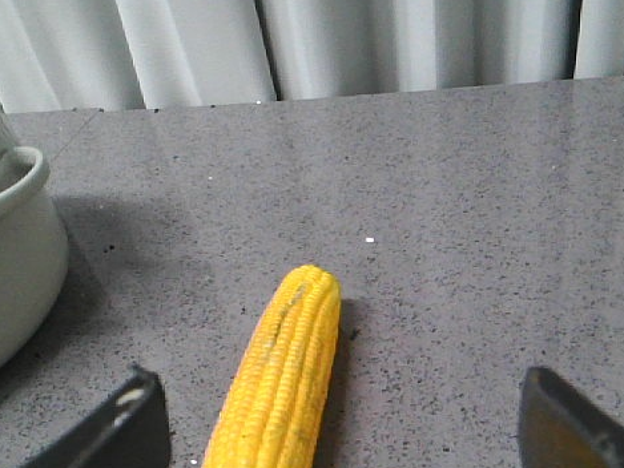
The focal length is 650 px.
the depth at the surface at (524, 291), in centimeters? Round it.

41 centimeters

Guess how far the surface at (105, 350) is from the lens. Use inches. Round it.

17 inches

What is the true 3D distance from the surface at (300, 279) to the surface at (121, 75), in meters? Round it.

0.46 meters

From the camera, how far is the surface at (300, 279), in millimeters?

389 millimeters

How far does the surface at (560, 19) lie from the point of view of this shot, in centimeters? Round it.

63 centimeters

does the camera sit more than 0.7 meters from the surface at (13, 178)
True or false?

false

